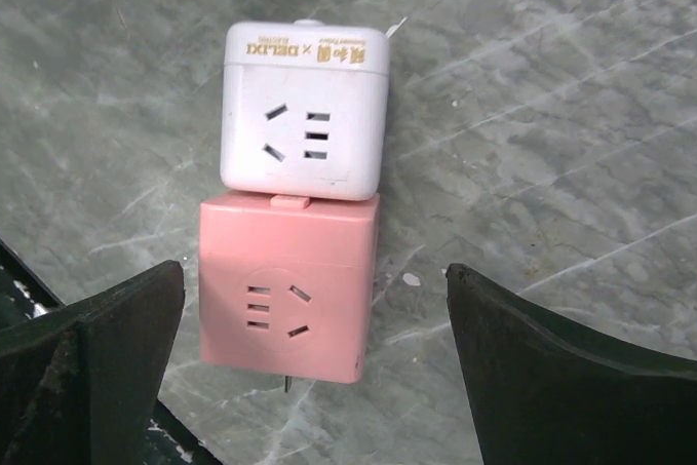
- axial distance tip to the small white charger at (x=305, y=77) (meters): 0.048
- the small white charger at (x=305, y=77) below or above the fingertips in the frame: above
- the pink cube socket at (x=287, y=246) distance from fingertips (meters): 0.012
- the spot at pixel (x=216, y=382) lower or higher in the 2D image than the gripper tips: lower
